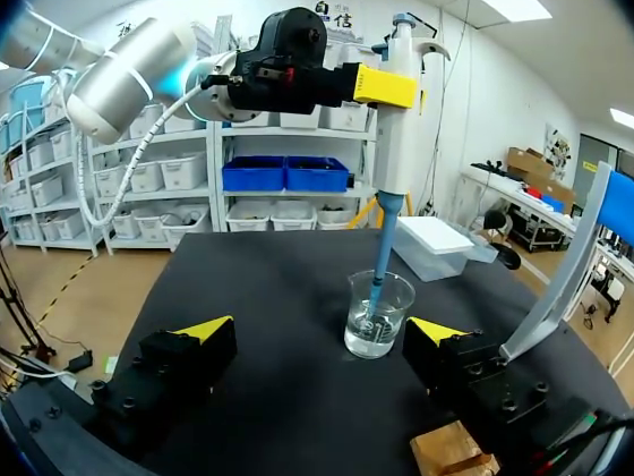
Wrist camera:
(1) Say which is more distant from the camera: point (447, 142) or the white tip box at pixel (436, 247).
A. point (447, 142)
B. the white tip box at pixel (436, 247)
Solution: A
(2) the depth at point (368, 213)?
A. 195.9 cm
B. 103.2 cm
Solution: A
(3) Report the depth value at point (462, 146).
A. 450.2 cm
B. 933.1 cm
C. 1933.9 cm
D. 217.2 cm
Solution: D
